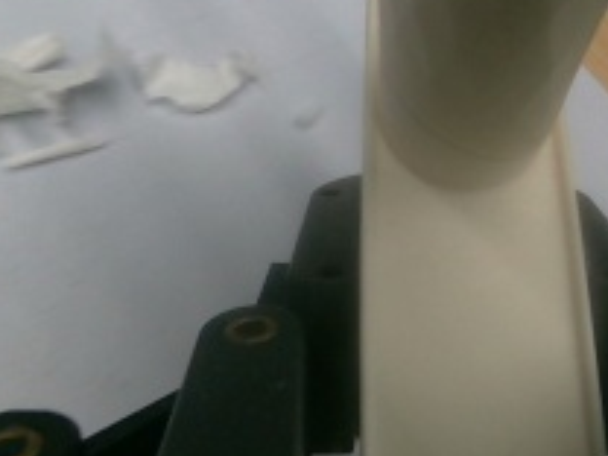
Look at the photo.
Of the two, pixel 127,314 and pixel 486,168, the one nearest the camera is pixel 486,168.
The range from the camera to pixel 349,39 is 24.5 cm.
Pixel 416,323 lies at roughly 7.7 cm from the camera.
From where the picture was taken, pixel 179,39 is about 22.1 cm away.
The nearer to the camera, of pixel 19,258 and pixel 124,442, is pixel 124,442.
